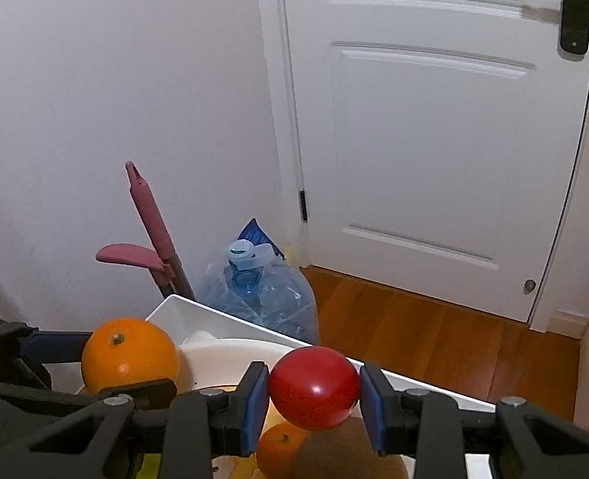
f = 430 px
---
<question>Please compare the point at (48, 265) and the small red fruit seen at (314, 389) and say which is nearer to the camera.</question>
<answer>Looking at the point at (48, 265) and the small red fruit seen at (314, 389), the camera sits closer to the small red fruit seen at (314, 389).</answer>
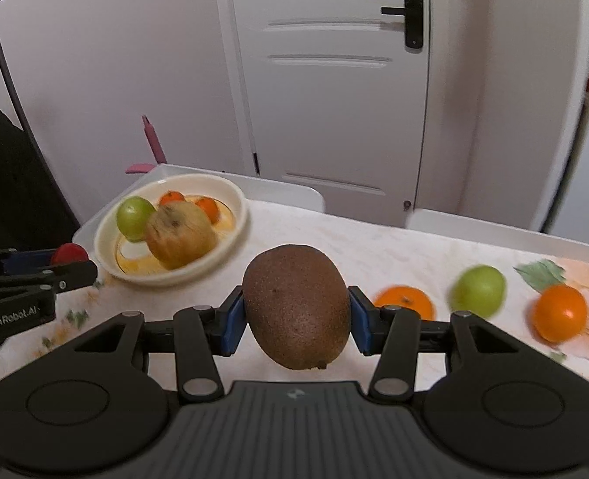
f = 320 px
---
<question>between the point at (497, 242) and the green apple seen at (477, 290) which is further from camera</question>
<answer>Of the point at (497, 242) and the green apple seen at (477, 290), the more remote from the camera is the point at (497, 242).</answer>
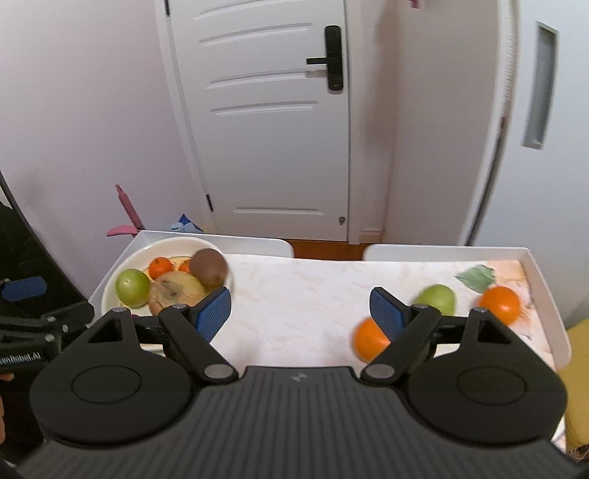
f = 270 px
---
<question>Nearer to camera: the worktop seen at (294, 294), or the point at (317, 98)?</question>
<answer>Looking at the worktop seen at (294, 294) and the point at (317, 98), what sits nearer the lens is the worktop seen at (294, 294).</answer>
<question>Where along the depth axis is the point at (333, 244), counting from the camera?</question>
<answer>The point at (333, 244) sits 1560 millimetres from the camera.</answer>
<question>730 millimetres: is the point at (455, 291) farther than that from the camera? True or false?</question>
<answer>false</answer>
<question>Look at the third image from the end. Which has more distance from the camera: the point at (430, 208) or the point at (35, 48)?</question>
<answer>Measured from the camera, the farther of the point at (35, 48) and the point at (430, 208) is the point at (430, 208).</answer>
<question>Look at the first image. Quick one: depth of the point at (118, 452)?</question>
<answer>Seen from the camera, the point at (118, 452) lies at a depth of 72 millimetres.</answer>
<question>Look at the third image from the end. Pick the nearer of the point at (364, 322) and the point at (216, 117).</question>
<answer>The point at (364, 322) and the point at (216, 117) differ in depth, and the closer of them is the point at (216, 117).</answer>
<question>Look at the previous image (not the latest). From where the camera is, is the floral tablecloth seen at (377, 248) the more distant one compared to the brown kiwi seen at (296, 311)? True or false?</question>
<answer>true</answer>
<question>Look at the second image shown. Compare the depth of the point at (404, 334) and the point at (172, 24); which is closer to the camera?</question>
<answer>Of the point at (404, 334) and the point at (172, 24), the lower depth value goes to the point at (404, 334).</answer>
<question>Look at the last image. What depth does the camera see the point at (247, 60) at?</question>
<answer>The depth at the point at (247, 60) is 1005 millimetres.</answer>
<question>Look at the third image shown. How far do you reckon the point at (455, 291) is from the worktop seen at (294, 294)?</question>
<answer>The straight-line distance between the point at (455, 291) and the worktop seen at (294, 294) is 230 millimetres.</answer>
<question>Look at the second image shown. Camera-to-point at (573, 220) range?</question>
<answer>The camera is separated from the point at (573, 220) by 330 millimetres.</answer>
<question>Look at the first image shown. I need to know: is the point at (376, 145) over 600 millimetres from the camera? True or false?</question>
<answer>true</answer>
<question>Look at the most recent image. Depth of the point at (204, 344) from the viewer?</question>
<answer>Seen from the camera, the point at (204, 344) lies at a depth of 68 millimetres.</answer>
